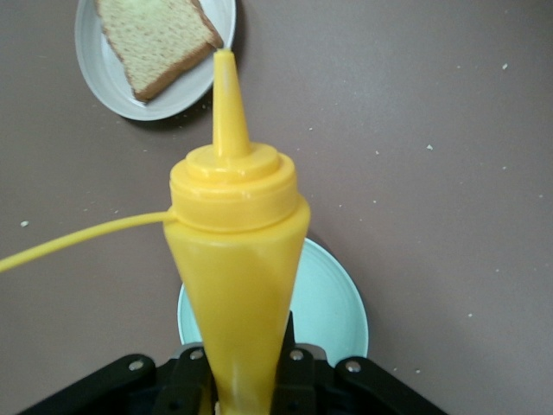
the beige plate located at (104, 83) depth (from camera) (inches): 15.0
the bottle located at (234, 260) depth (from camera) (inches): 3.5
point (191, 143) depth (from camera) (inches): 14.7
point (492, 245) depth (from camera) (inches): 11.4
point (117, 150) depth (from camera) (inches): 15.9
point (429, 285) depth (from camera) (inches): 12.1
